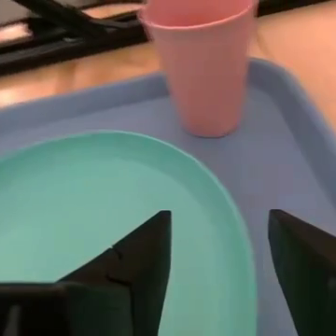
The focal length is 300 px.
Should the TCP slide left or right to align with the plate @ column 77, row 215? left
